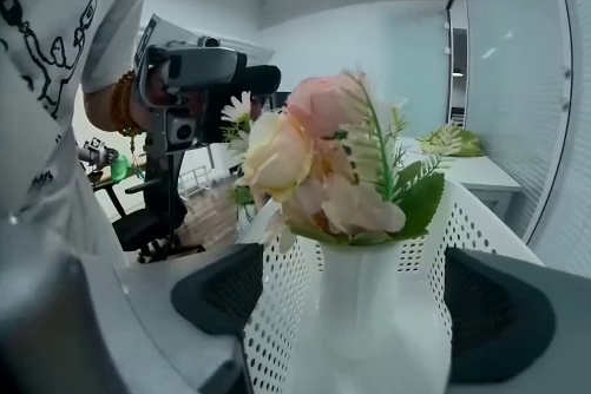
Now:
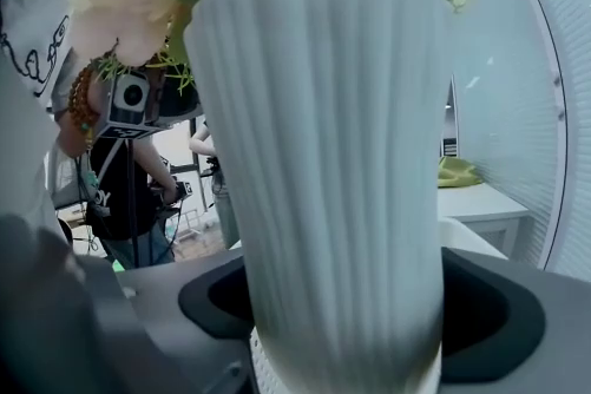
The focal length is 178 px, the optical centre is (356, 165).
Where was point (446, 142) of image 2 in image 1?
[454, 110]
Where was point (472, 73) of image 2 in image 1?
[488, 46]
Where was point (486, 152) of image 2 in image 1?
[491, 126]
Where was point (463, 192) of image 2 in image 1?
[465, 162]
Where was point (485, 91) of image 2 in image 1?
[499, 66]
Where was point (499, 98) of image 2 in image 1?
[511, 76]
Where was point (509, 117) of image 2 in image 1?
[517, 96]
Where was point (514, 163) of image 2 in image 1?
[516, 141]
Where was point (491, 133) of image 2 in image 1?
[498, 109]
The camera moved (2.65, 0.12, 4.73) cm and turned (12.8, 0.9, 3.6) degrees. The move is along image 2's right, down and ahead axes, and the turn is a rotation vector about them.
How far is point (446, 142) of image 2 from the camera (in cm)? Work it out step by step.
In image 1: (454, 110)
Lens distortion: too large to triangulate
Depth by eye ≈ 217.5 cm
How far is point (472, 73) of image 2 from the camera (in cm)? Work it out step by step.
In image 1: (488, 46)
Lens distortion: too large to triangulate
Depth by eye ≈ 90.3 cm
